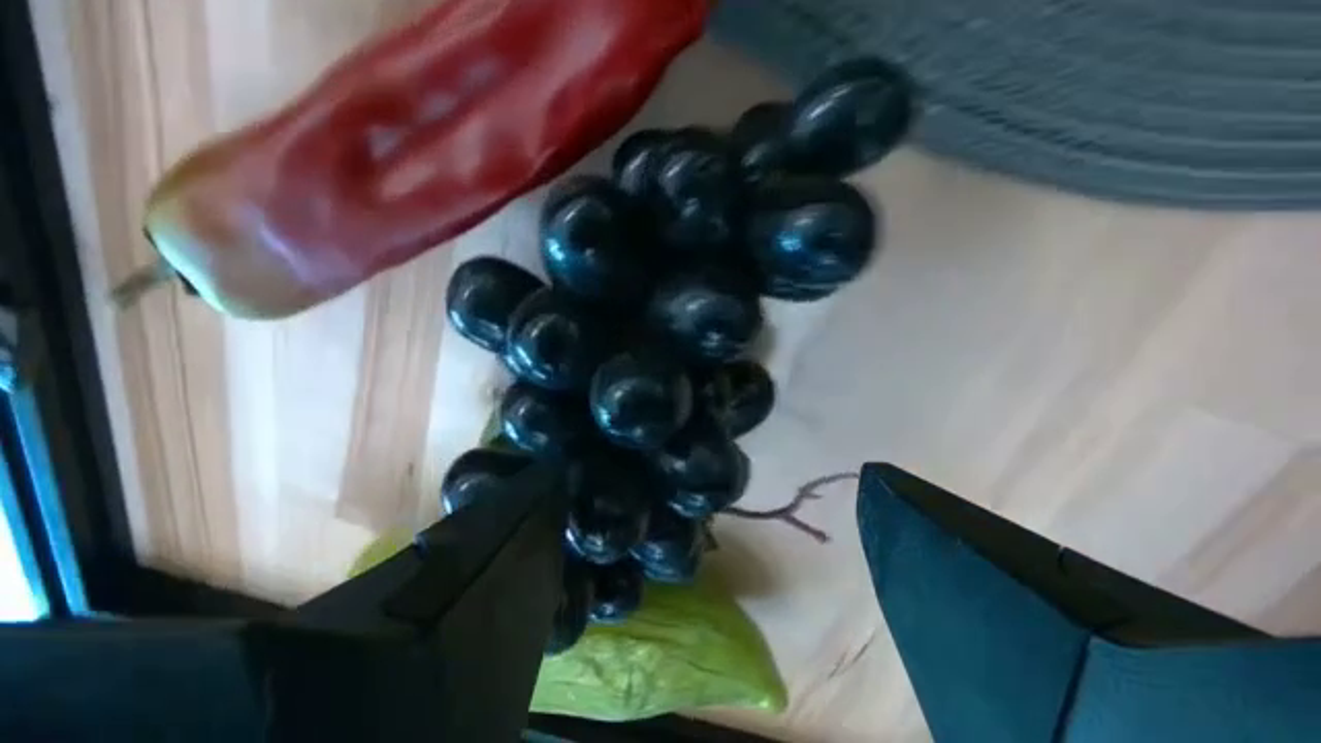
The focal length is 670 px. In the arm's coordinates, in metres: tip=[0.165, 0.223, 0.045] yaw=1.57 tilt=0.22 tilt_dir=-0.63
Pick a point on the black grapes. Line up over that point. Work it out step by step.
Black grapes: at (661, 339)
Where the gripper would land: (731, 437)
Gap right in the image ≈ -0.012 m
Gap up in the image ≈ 0.021 m
Image right, in the arm's axes = (cos(yaw), sin(yaw)) = (cos(1.57), sin(1.57)) = (0.001, 1.000)
Image up, in the arm's axes = (-sin(yaw), cos(yaw)) = (-1.000, 0.001)
Move = gap right × image right + gap up × image up = -0.012 × (0.001, 1.000) + 0.021 × (-1.000, 0.001) = (-0.021, -0.012) m
New position = tip + move = (0.165, 0.223) + (-0.021, -0.012) = (0.144, 0.211) m
Distance to move = √((-0.021)² + (-0.012)²) = 0.024 m
Already lined up (within 0.02 m)? 0.024 ≥ 0.02, so no
